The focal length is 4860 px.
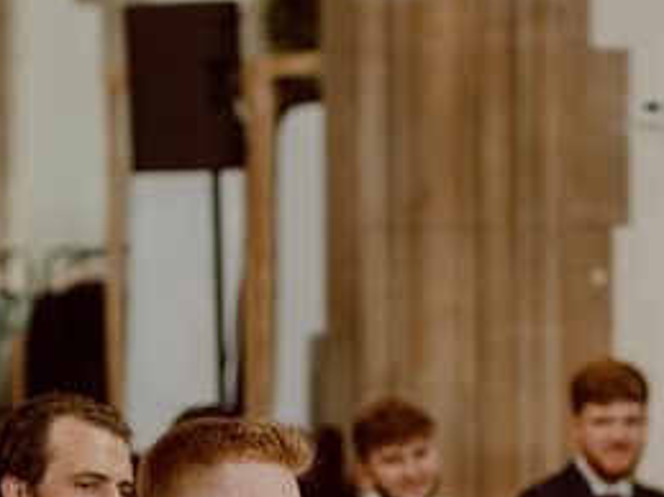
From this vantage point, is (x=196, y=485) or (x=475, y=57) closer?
(x=196, y=485)

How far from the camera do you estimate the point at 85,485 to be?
6160mm

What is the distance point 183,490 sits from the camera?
5.33m

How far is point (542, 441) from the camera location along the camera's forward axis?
1296cm

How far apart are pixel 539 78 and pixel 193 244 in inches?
110

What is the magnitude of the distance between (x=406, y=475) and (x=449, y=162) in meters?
2.56

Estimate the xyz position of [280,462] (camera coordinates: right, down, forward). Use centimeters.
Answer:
(-6, 24, 540)

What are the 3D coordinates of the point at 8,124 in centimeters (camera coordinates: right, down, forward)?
(-140, -54, 2113)

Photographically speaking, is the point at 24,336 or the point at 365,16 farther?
the point at 24,336

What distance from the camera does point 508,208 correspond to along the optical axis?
13.0 metres

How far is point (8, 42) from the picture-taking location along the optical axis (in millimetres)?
21162

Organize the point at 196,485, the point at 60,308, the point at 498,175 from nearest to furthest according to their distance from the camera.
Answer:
the point at 196,485 < the point at 498,175 < the point at 60,308

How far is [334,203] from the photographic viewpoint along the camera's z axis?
530 inches

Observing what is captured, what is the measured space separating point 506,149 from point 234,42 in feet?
2.63

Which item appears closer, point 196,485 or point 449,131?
point 196,485

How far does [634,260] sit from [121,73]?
386 cm

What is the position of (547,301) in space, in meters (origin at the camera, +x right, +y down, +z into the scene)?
(0.58, 0.14, 13.01)

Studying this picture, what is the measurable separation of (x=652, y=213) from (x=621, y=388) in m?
2.27

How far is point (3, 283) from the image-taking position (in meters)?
20.4

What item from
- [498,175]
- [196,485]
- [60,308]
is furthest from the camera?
[60,308]

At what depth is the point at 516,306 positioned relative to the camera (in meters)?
13.0

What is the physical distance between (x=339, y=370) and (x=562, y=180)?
0.91 metres

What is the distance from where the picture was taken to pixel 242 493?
5.33 meters
